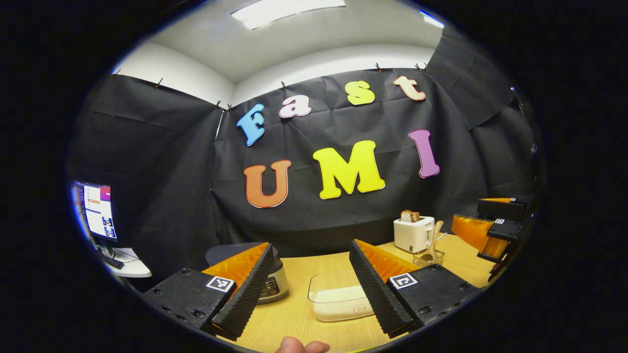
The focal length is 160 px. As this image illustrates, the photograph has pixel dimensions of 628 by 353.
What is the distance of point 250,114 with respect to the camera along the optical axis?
3.304ft

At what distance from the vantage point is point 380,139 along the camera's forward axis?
27.86 inches

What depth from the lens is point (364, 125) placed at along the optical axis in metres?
0.746

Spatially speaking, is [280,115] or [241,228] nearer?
[241,228]

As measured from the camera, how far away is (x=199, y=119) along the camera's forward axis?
0.866 meters

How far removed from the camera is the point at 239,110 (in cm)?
106.4

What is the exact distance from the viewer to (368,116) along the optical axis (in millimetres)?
743

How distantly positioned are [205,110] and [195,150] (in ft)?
1.340

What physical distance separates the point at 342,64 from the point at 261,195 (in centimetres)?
165.7

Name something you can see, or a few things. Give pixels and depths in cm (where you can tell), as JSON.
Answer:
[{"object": "person", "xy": [299, 348]}, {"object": "bread slice", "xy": [407, 215], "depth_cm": 54.1}, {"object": "monitor", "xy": [97, 211]}]

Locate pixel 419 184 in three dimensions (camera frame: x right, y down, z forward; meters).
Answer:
(0.513, 0.029, 0.622)

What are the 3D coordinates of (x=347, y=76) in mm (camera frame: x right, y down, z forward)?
(236, -787, 819)

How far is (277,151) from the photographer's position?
894 millimetres

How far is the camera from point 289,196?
79.4 cm

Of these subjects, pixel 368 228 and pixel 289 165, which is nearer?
pixel 368 228

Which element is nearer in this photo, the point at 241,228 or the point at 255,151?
the point at 241,228

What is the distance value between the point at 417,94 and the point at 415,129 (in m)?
0.314

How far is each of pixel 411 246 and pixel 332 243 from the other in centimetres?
37.5
